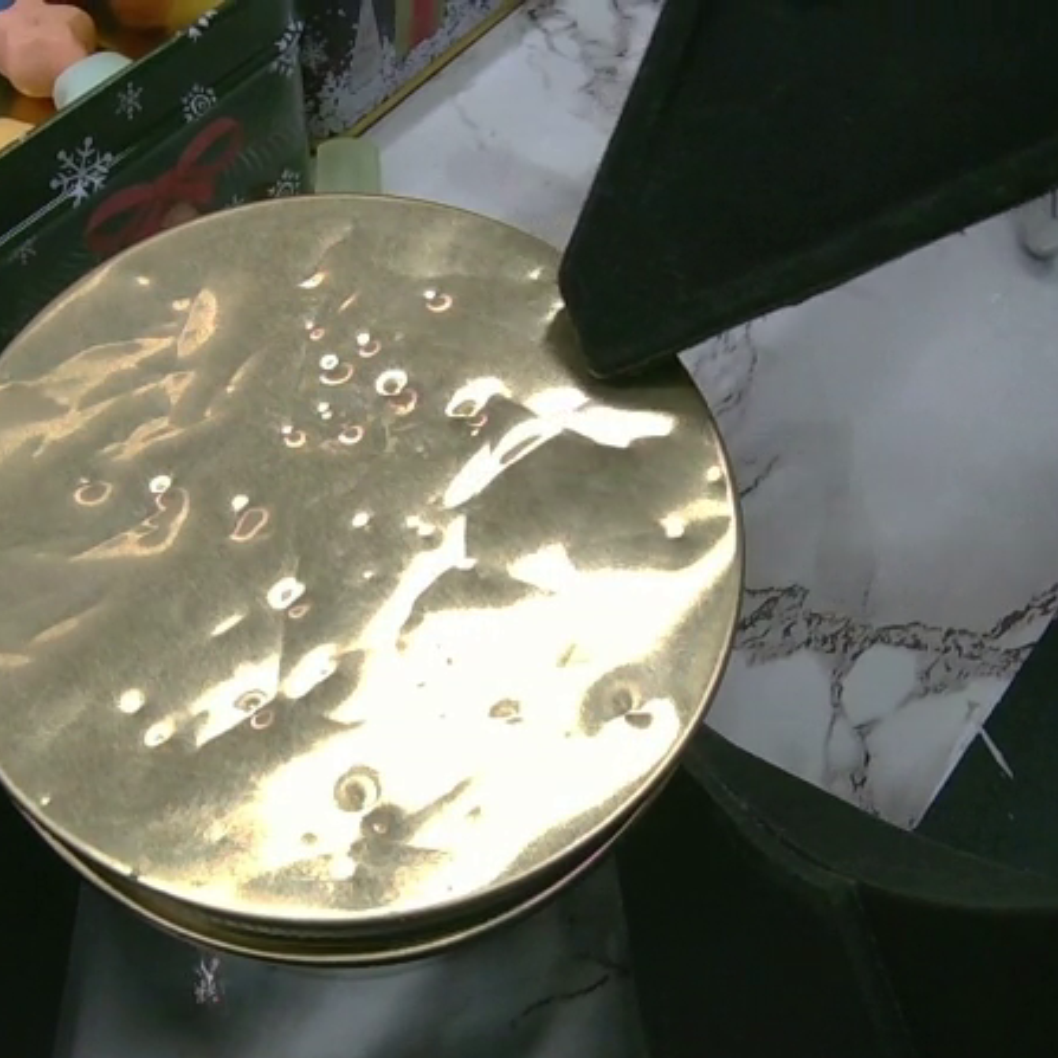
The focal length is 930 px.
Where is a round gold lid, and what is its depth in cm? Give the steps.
Position in the image: (334, 609)
Opposite edges: (70, 847), (565, 321)
Span in pixels = √((565 - 70)² + (847 - 321)²) = 722 px
Physical span ≈ 7.3 cm
Depth = focal length · physical span / span in pixels = 930 · 7.3 / 722 = 9.4 cm
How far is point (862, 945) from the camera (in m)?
0.061
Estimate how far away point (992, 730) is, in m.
0.154
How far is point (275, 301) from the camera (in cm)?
10.2
